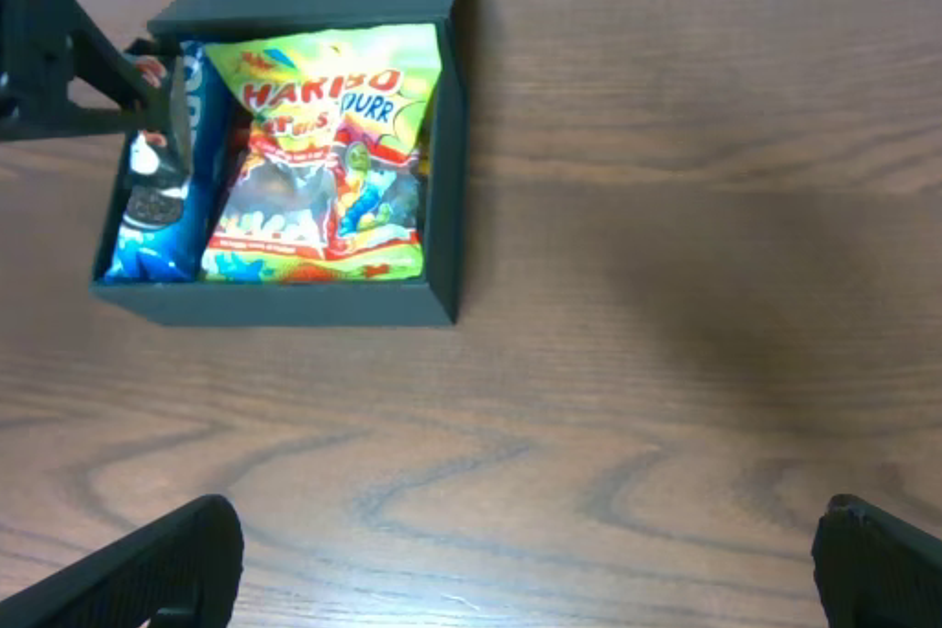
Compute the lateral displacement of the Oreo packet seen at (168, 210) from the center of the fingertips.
left 8.0 inches
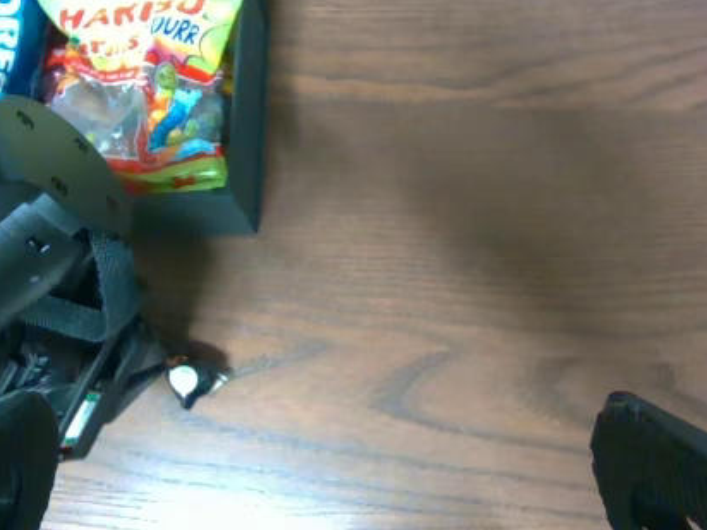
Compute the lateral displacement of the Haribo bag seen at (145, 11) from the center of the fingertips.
left 4.5 inches
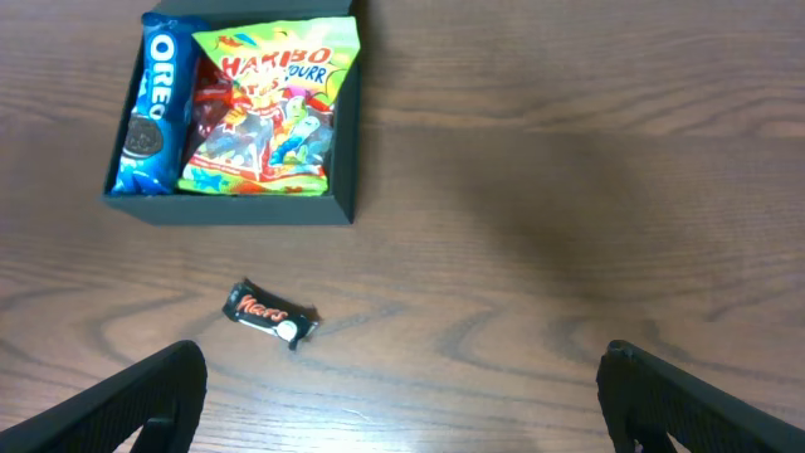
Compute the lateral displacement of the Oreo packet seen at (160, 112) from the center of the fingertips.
left 8.1 inches
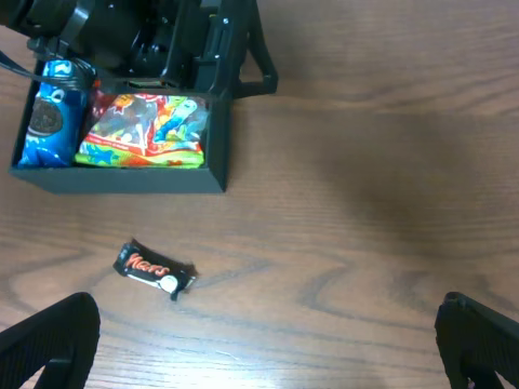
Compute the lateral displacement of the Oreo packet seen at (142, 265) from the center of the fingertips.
left 5.0 inches
